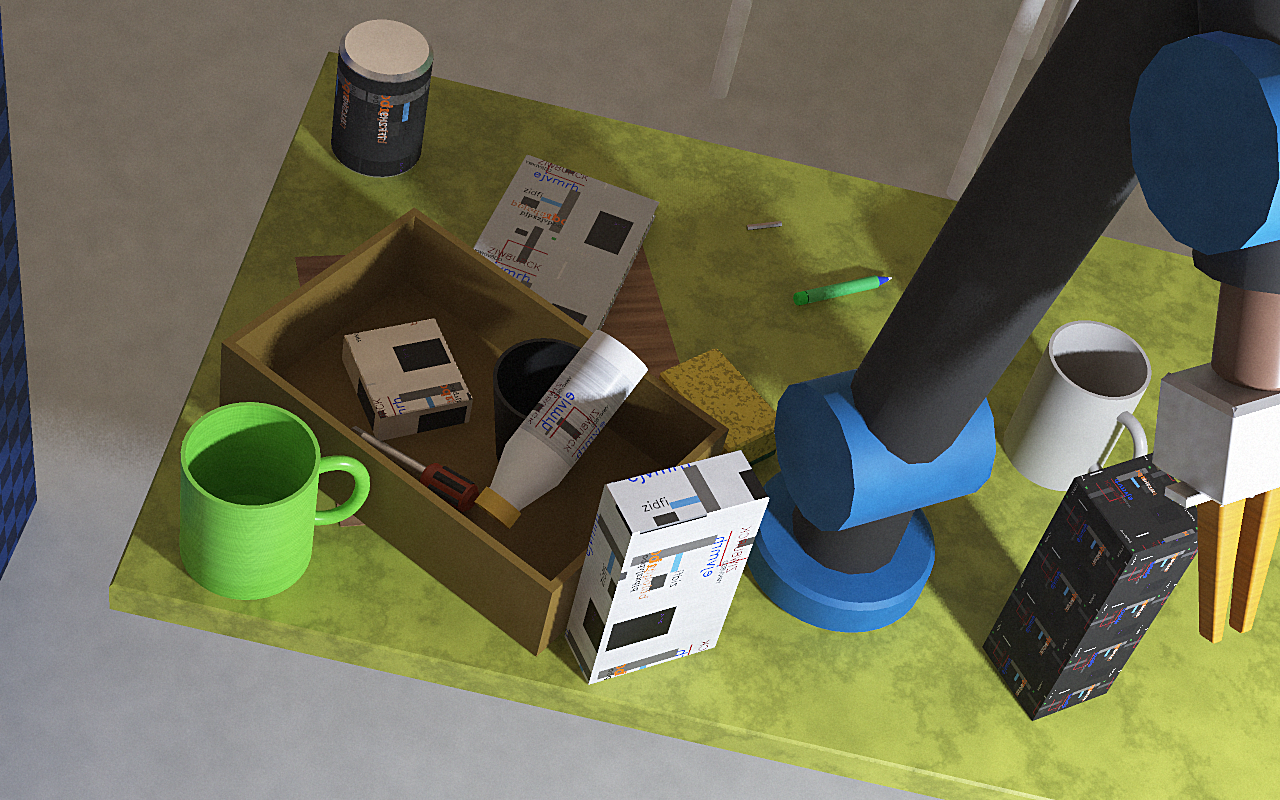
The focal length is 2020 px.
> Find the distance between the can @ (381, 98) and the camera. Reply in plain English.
The can @ (381, 98) appears at a camera distance of 5.2 feet.
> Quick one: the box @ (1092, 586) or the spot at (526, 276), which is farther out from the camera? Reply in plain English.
Ranking the spot at (526, 276) and the box @ (1092, 586) by depth, the farther comes out as the spot at (526, 276).
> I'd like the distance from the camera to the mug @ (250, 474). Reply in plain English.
The estimated depth of the mug @ (250, 474) from the camera is 4.6 feet.
